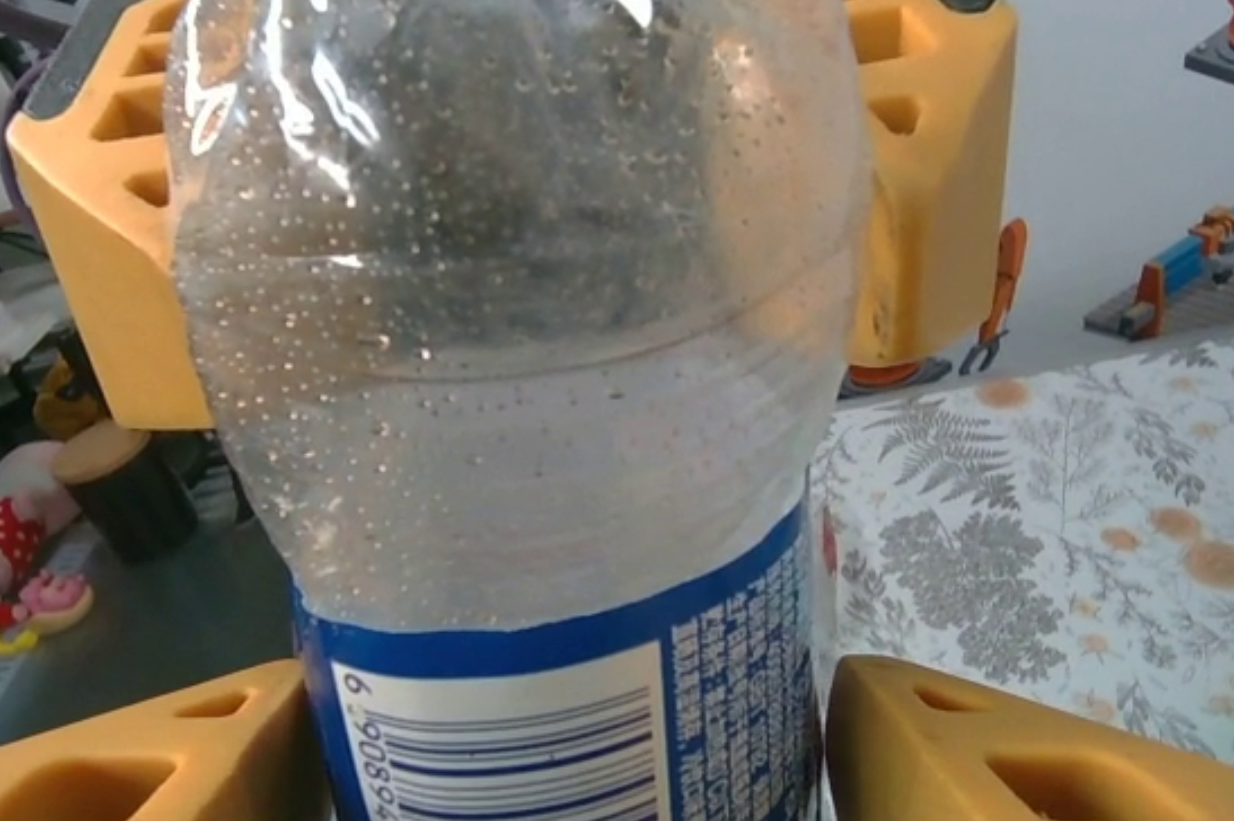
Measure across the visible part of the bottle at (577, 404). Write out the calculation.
Actual size ~ 4.6 cm
Edges: (210, 404), (833, 404)
Size in pixels = 833 - 210 = 623 px
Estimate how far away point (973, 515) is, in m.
0.648
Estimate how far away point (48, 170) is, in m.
0.083
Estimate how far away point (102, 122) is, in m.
0.088
